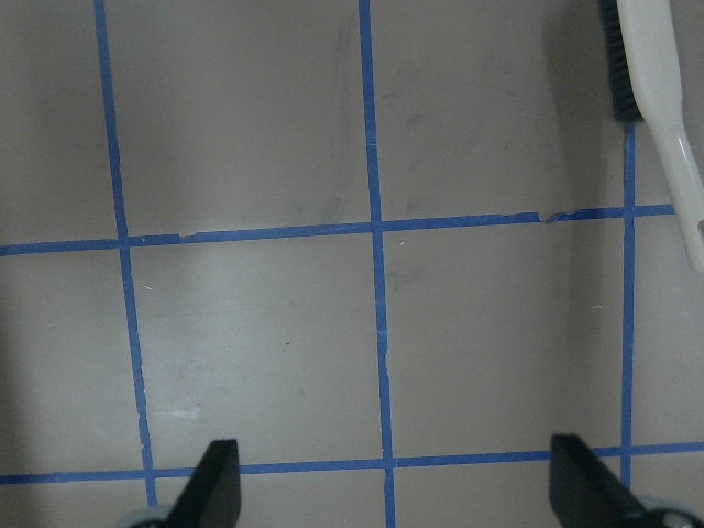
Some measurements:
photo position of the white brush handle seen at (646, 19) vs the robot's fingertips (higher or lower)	higher
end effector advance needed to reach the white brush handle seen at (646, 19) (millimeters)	266
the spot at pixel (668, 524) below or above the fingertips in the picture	below
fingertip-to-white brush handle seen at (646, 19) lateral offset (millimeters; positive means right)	221
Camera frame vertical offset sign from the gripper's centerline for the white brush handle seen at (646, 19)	up
